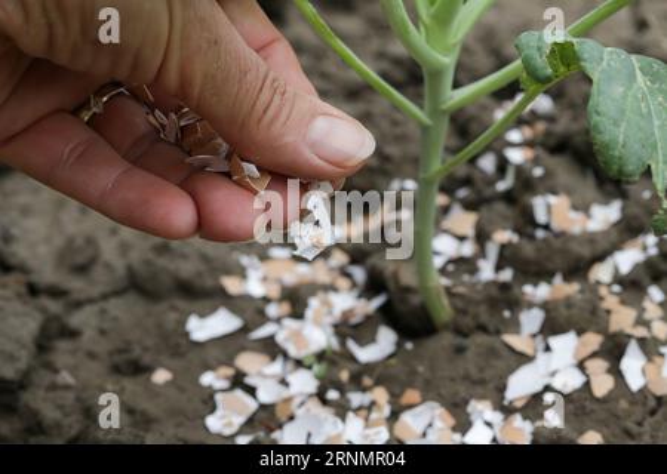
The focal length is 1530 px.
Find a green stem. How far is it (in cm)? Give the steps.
Position in the image: (429, 194)
Edge pixels: (435, 73), (435, 325)
Apparent size = 325 - 73 = 252 px
Physical size: about 6.0 cm
Distance = focal length * physical size / apparent size = 1530 * 6.0 / 252 = 36.4 cm
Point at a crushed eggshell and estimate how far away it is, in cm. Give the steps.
Position in the image: (212, 325)
Edge pixels: (186, 329), (242, 320)
Apparent size = sqrt((242 - 186)^2 + (329 - 320)^2) = 57 px
Physical size: about 1.5 cm
Distance = focal length * physical size / apparent size = 1530 * 1.5 / 57 = 40.3 cm
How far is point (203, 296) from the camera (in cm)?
40.3
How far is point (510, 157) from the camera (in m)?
0.429
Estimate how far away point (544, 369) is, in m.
0.373
